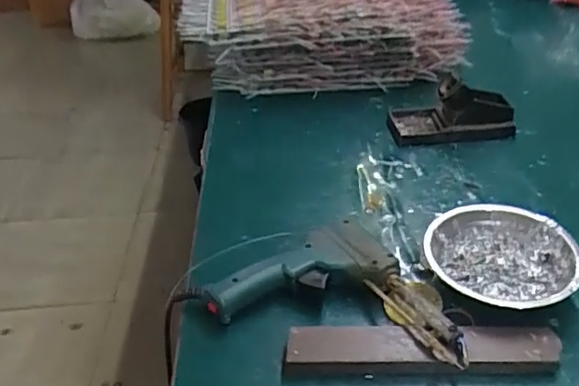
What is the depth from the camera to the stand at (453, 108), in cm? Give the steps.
Edge pixels: (386, 119), (514, 109)
Physical span across the view ≈ 15.7 cm
Span in the image = √((514 − 386)² + (119 − 109)²) = 128 px
Focal length ≈ 580 px
Distance from the camera = focal length × physical span / span in the image = 580 × 15.7 / 128 = 71.1 cm
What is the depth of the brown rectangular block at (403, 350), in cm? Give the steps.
Edge pixels: (284, 350), (561, 350)
Physical span across the view ≈ 20.5 cm
Span in the image = 561 − 284 = 277 px
Distance from the camera = focal length × physical span / span in the image = 580 × 20.5 / 277 = 42.9 cm
